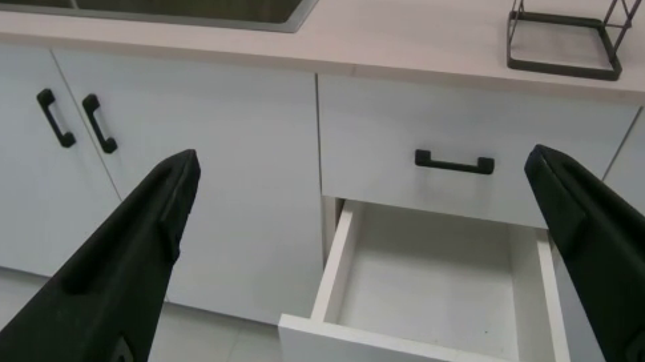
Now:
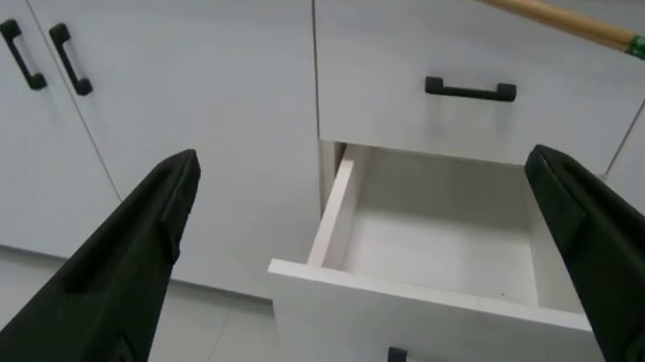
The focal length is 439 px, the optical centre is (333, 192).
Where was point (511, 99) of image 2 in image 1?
[489, 171]
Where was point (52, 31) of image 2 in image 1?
[84, 101]
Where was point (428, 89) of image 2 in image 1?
[418, 162]
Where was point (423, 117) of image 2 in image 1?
[413, 183]
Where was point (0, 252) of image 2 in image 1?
[20, 275]
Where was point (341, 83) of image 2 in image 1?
[341, 152]
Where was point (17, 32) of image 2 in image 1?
[52, 99]
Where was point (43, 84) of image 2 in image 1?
[72, 141]
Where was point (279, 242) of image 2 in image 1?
[284, 276]
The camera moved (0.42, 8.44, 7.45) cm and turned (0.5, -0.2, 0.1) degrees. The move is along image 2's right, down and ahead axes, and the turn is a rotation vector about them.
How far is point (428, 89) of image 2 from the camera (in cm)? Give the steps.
Same point in image 1: (418, 162)
Lens distortion: small
Corrected for the turn = (418, 162) rotated by (-0.5, 0.2, -0.1) degrees = (419, 166)
Parallax in y = 166 - 89 = 77 px
Pixels from centre = 166 - 192 = -26 px
Depth = (focal length * move down - pixels from centre * move ahead) / parallax = (439 * 8.44 - (-26) * 7.45) / 77 = (3705.16 - (-193.7)) / 77 = 3898.86 / 77 = 50.6 cm
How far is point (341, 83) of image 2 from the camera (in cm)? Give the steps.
Same point in image 1: (341, 152)
Lens distortion: small
Corrected for the turn = (341, 152) rotated by (-0.5, 0.2, -0.1) degrees = (342, 156)
Parallax in y = 156 - 83 = 73 px
Pixels from centre = 156 - 192 = -36 px
Depth = (focal length * move down - pixels from centre * move ahead) / parallax = (439 * 8.44 - (-36) * 7.45) / 73 = (3705.16 - (-268.2)) / 73 = 3973.36 / 73 = 54.4 cm
